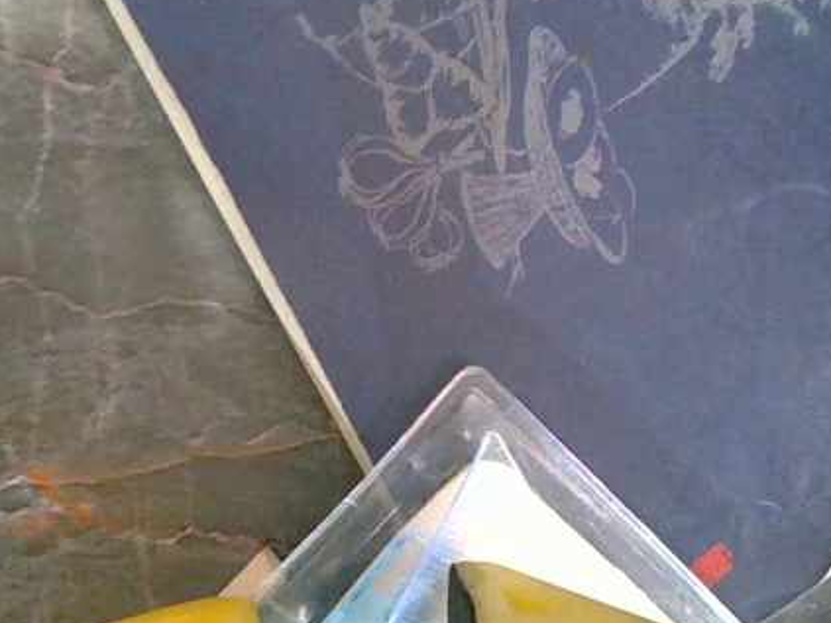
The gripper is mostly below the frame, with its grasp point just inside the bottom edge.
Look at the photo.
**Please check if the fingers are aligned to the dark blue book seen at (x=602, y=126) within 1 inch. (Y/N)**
N

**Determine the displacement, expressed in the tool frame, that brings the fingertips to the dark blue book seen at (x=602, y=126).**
3.5 centimeters right / 5.0 centimeters up / 3.7 centimeters forward

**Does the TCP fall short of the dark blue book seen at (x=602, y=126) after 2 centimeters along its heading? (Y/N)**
Y

